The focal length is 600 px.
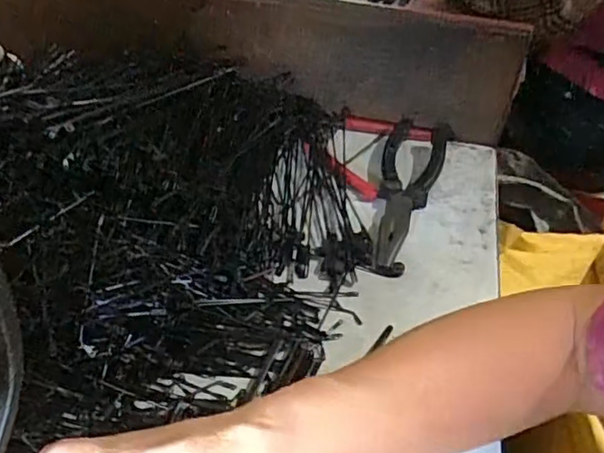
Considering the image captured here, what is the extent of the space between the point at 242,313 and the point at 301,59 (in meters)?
0.274

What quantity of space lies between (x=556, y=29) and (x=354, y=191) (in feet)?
1.449

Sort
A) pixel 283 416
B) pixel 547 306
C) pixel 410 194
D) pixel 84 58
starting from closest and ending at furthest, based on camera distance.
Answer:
pixel 283 416, pixel 547 306, pixel 410 194, pixel 84 58

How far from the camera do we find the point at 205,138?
1.648 ft

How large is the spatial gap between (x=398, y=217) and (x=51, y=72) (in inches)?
12.99

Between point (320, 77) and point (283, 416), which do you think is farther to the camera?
point (320, 77)

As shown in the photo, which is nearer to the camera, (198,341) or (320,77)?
(198,341)

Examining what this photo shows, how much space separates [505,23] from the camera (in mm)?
513

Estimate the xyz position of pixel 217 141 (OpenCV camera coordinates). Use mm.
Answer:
(-71, -71, 507)

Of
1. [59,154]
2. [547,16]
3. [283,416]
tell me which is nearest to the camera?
[283,416]

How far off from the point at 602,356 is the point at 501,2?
584 millimetres

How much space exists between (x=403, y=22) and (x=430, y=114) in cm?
9.6

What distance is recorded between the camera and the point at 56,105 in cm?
46.7

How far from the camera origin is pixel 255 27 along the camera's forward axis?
559 mm

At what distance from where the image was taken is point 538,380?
304 millimetres

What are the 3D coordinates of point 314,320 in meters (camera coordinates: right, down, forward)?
(0.009, 0.064, 0.409)

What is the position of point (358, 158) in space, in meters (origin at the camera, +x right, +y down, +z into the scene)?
(0.051, -0.061, 0.543)

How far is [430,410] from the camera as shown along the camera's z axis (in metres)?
0.286

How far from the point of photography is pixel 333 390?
266 millimetres

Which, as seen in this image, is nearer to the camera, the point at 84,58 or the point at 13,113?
the point at 13,113

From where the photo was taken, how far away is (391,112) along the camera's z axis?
1.908 ft

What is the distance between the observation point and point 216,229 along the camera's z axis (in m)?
0.428
